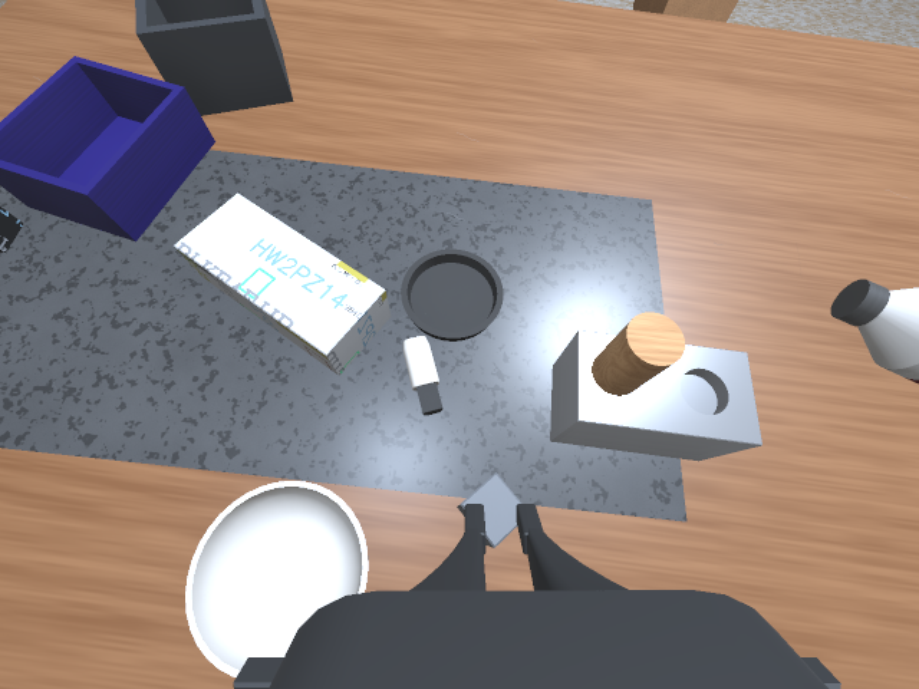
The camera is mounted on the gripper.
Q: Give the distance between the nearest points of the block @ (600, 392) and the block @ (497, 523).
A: 5 cm
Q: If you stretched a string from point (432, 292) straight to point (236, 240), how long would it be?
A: 14 cm
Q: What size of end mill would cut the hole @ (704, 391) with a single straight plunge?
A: 3 cm
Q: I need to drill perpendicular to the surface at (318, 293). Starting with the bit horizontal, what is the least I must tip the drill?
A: 90°
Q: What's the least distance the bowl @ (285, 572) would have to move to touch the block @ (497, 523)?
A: 5 cm
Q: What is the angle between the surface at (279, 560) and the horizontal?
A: 0°
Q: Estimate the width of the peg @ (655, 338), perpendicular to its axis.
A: 3 cm
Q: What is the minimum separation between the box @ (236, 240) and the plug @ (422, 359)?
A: 2 cm
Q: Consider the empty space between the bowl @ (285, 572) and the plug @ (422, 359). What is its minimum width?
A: 7 cm
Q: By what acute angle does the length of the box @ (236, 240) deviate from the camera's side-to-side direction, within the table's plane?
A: 35°
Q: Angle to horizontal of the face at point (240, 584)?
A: 28°
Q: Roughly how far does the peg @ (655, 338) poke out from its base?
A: 5 cm
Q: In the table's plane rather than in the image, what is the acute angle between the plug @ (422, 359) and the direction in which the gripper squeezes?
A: 75°
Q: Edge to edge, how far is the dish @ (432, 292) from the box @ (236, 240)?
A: 1 cm
